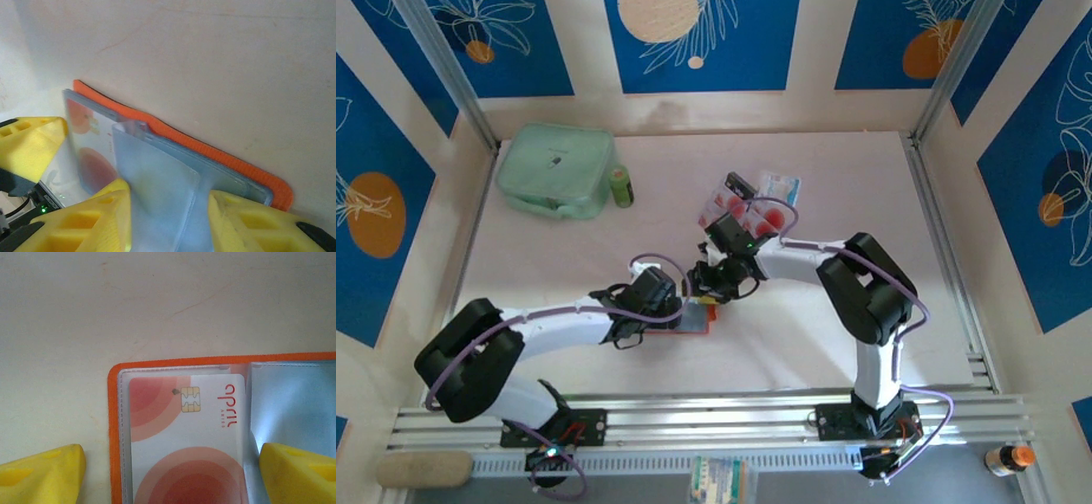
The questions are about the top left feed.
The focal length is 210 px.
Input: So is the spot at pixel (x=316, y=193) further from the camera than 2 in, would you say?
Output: Yes
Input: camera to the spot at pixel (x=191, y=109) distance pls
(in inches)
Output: 3.5
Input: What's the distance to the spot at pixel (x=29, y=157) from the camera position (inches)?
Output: 6.4
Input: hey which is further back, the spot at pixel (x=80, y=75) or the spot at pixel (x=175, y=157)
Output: spot at pixel (x=80, y=75)
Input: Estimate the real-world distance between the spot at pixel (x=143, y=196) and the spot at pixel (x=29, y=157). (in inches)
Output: 4.0
